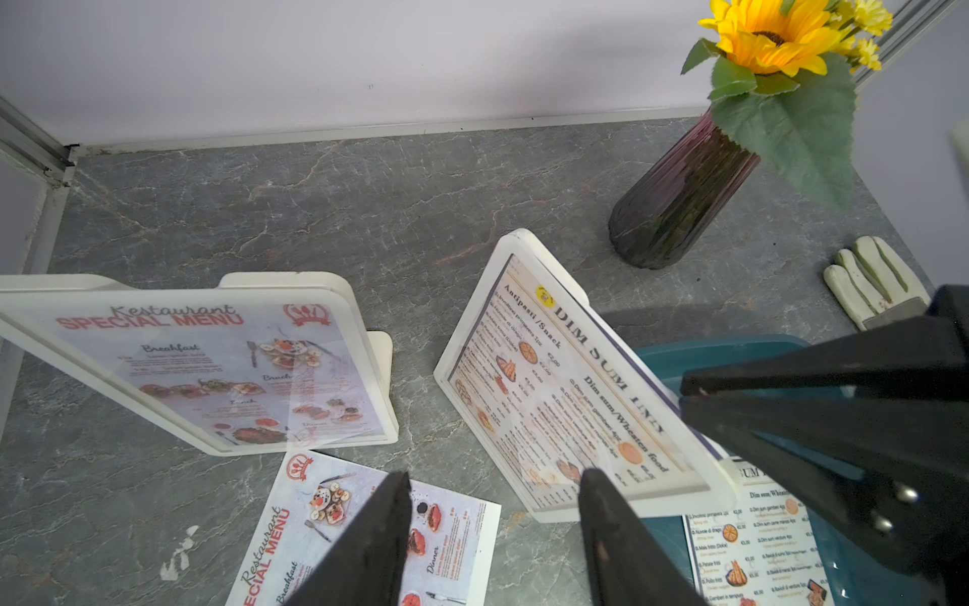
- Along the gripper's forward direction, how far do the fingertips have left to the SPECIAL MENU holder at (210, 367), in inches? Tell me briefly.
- 4.1 inches ahead.
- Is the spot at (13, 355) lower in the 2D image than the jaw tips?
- No.
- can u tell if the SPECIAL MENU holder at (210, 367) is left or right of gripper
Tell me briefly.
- Left for the SPECIAL MENU holder at (210, 367).
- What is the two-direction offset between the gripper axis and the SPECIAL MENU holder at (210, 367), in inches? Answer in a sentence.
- You'd move 6.6 inches to the left and 1.5 inches down.
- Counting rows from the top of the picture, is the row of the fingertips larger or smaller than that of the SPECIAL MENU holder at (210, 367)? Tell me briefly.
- The row number is larger for the fingertips.
